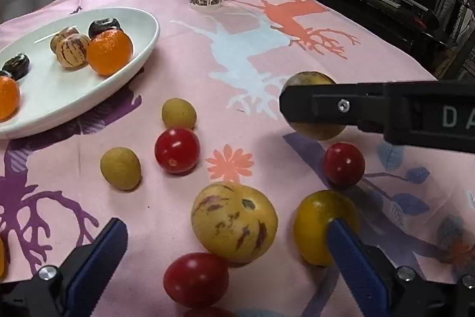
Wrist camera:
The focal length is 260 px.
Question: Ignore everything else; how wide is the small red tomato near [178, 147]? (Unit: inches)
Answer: Roughly 1.1 inches.

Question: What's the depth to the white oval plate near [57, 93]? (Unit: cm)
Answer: Estimated at 21.7 centimetres.

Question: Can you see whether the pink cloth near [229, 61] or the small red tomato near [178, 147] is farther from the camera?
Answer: I think the pink cloth.

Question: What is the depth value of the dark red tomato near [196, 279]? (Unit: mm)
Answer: Close to 106 millimetres.

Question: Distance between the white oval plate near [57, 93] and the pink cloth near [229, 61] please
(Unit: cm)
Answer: roughly 18.4 centimetres

